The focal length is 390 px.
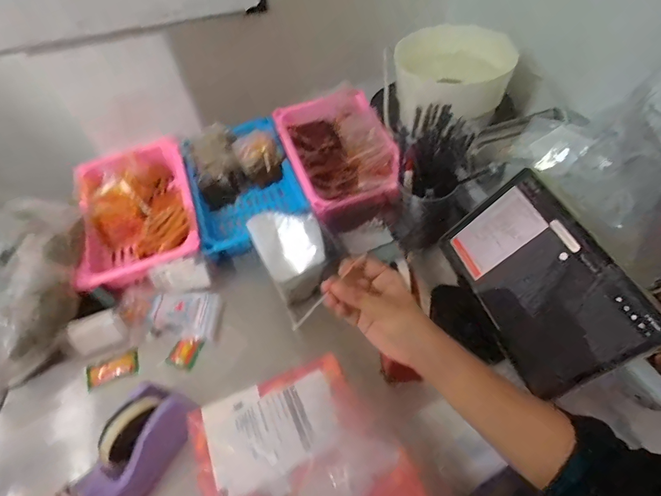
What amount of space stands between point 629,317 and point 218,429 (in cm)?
44.9

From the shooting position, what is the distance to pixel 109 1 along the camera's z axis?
0.630 metres

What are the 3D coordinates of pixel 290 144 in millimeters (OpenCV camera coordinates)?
(-80, -207, 784)

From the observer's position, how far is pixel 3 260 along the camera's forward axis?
1.903 feet

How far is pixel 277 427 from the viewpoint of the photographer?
0.413 m

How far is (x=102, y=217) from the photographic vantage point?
2.357ft

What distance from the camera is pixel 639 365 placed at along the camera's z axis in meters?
0.408

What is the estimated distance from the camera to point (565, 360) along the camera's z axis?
459 millimetres

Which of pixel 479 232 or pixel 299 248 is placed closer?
pixel 479 232

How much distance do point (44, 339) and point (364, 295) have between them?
47.4 centimetres

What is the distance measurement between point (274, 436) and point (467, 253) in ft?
1.156

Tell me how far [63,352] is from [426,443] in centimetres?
53.1

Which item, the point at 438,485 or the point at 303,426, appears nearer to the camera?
the point at 303,426

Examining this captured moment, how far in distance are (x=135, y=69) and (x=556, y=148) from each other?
0.726m

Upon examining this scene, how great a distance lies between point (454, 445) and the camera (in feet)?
1.669

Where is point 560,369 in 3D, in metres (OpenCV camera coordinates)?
(0.273, 0.144, 0.463)

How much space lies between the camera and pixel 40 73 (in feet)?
2.153

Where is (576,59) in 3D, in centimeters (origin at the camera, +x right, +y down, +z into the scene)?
(52.9, -40.6, 84.1)

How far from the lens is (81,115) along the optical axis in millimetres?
718

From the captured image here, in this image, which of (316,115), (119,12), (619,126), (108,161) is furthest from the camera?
(316,115)

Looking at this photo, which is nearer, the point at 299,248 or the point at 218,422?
the point at 218,422

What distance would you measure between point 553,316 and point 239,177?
585 mm

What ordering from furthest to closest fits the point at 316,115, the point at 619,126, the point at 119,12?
the point at 316,115
the point at 119,12
the point at 619,126
